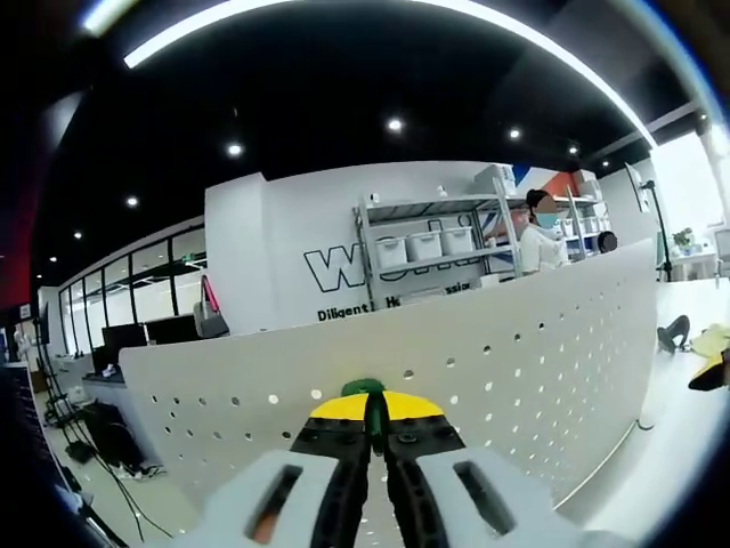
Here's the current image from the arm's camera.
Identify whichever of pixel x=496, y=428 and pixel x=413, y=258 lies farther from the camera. pixel x=413, y=258
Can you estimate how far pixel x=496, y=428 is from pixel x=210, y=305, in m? 2.5
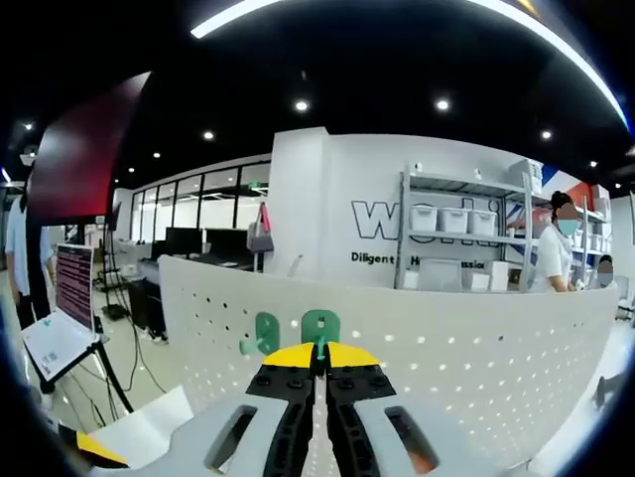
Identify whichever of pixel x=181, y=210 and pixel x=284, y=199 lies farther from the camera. pixel x=181, y=210
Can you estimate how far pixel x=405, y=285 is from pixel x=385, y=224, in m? 0.8
